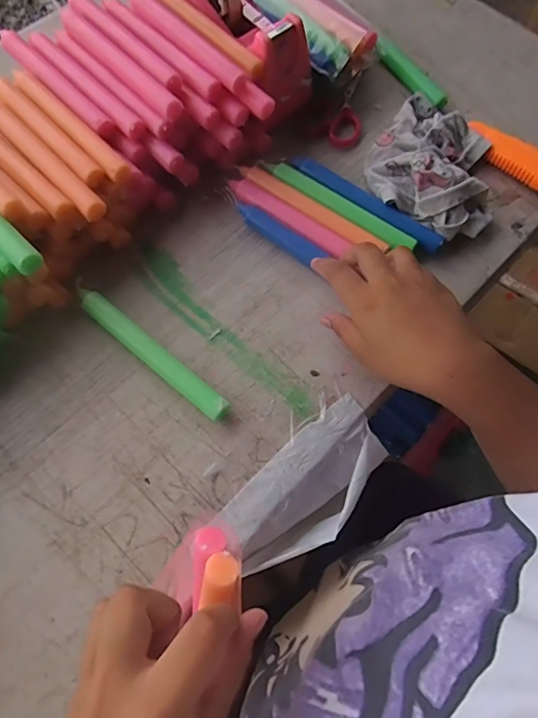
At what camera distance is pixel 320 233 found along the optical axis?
439 mm

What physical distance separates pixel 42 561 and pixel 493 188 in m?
0.518

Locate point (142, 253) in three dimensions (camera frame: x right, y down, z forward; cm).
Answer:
(-11.8, -9.8, 44.6)

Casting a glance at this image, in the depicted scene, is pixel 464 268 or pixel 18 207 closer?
pixel 18 207

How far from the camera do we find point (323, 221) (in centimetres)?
44.5

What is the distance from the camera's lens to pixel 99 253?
437mm

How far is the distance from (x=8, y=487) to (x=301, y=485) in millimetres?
224

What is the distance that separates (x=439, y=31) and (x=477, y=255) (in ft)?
1.015

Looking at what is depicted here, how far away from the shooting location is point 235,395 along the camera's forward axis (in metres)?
0.398

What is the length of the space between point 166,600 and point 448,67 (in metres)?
0.600

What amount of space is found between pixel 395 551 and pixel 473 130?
40.6 cm

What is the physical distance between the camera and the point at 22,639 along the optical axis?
13.04 inches

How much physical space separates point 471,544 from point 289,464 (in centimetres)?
14.8

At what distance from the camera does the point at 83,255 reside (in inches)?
17.00

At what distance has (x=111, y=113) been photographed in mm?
427

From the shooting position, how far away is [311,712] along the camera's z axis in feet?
0.830

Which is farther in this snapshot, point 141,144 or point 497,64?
point 497,64

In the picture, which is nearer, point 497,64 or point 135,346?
point 135,346

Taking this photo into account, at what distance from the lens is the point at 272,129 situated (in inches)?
19.04

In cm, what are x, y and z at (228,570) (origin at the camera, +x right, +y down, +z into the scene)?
(-2.3, 12.1, 27.5)

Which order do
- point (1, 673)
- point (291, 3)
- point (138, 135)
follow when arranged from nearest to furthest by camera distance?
point (1, 673) < point (138, 135) < point (291, 3)

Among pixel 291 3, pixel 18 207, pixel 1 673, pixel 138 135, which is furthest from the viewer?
pixel 291 3

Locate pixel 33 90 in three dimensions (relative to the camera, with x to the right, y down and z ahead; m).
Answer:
(-0.214, -0.244, 0.437)
